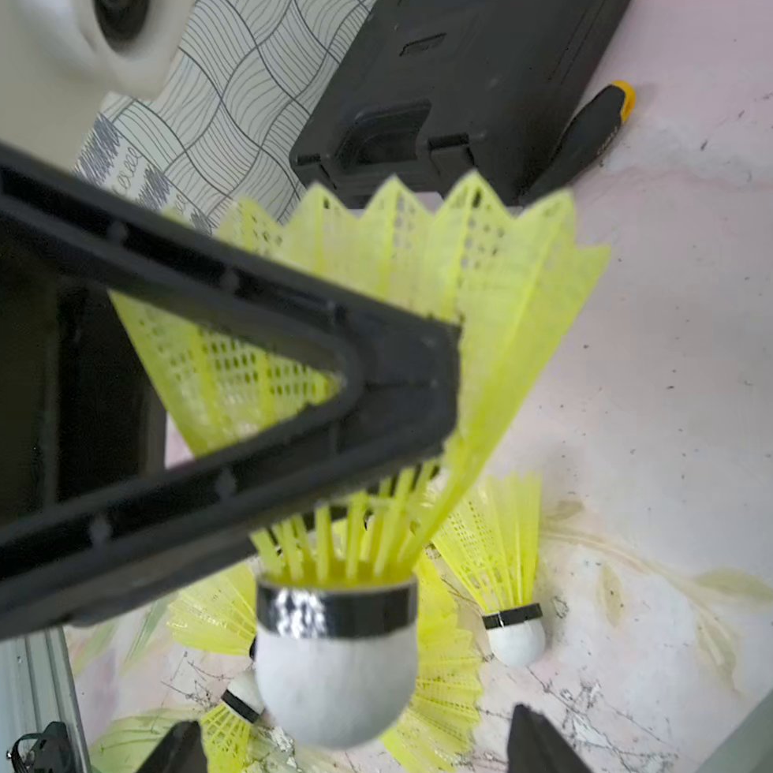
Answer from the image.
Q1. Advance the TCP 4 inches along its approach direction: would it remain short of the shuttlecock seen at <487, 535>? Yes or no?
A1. yes

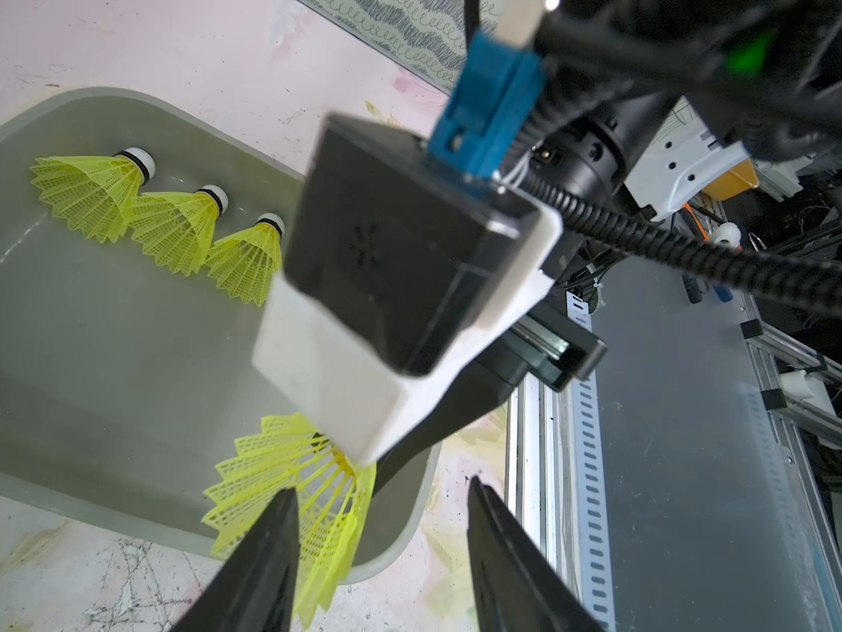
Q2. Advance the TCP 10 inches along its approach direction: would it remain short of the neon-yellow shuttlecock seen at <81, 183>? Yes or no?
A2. no

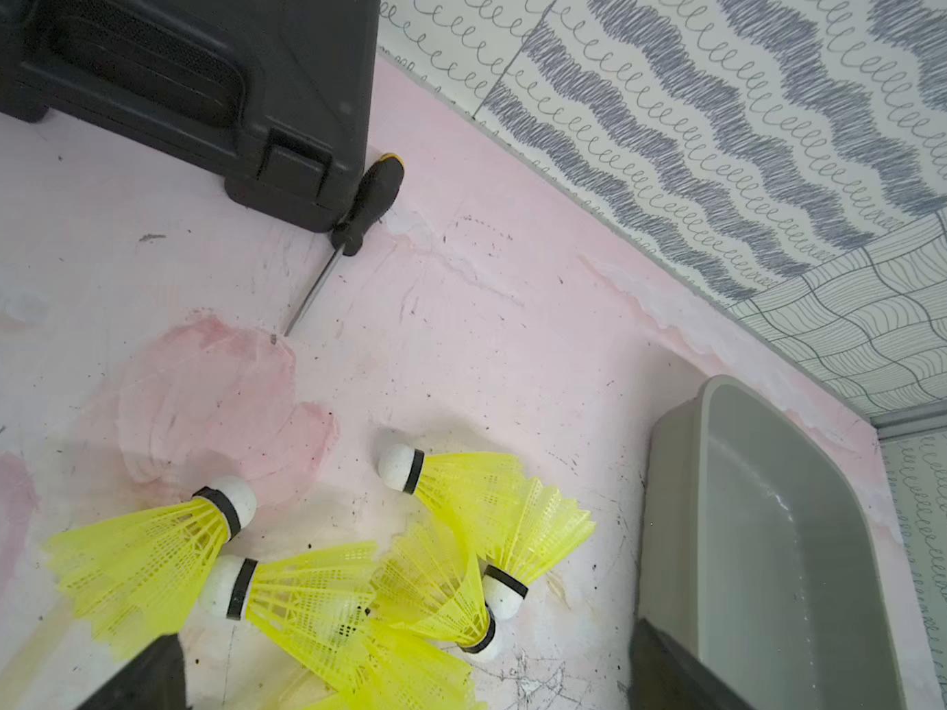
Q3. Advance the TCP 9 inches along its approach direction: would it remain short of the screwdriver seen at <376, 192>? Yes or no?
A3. yes

